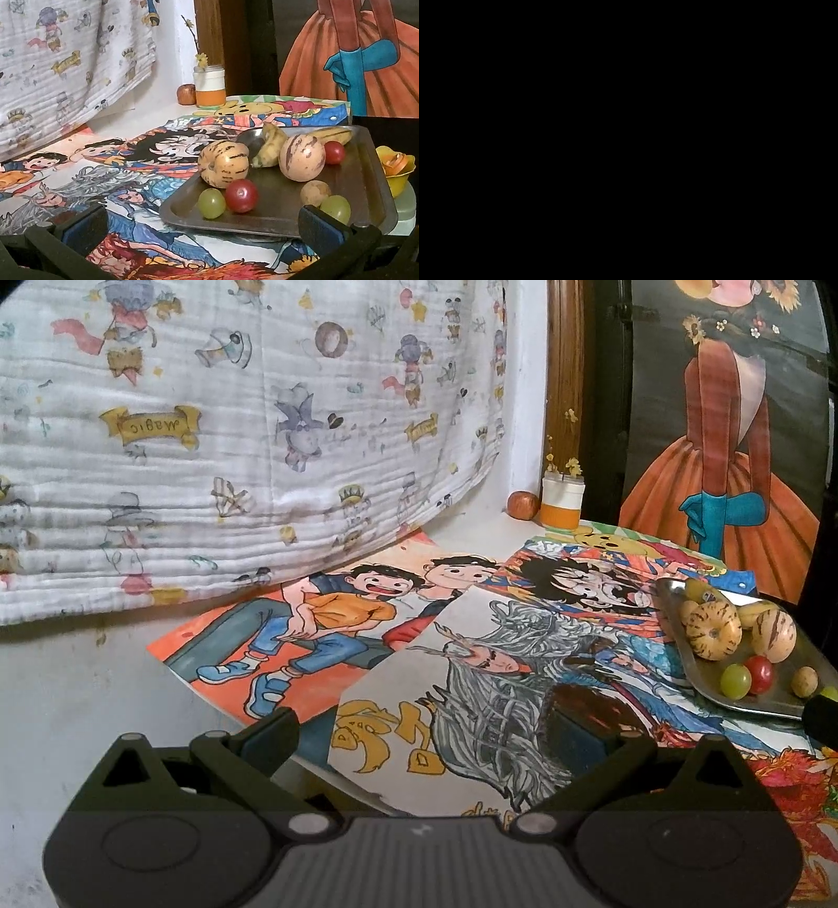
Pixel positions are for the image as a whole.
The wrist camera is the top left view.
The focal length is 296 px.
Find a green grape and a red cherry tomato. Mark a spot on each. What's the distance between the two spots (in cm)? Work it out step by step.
Green grape: pixel (211, 202), depth ~ 25.0 cm
Red cherry tomato: pixel (241, 196), depth ~ 24.7 cm
Gap across the image ~ 2.6 cm
Depth gap = 25.0 - 24.7 = 0.3 cm
Total distance = sqrt(gap across the image**2 + depth gap**2) = sqrt(2.6**2 + 0.3**2) = 2.6 cm
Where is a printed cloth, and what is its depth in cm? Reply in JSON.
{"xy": [3, 3], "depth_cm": 36.2}
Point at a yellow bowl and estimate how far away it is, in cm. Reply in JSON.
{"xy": [396, 174], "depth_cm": 63.4}
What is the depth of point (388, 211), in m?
0.192
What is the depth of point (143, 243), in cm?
22.8
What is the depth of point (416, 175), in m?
0.814
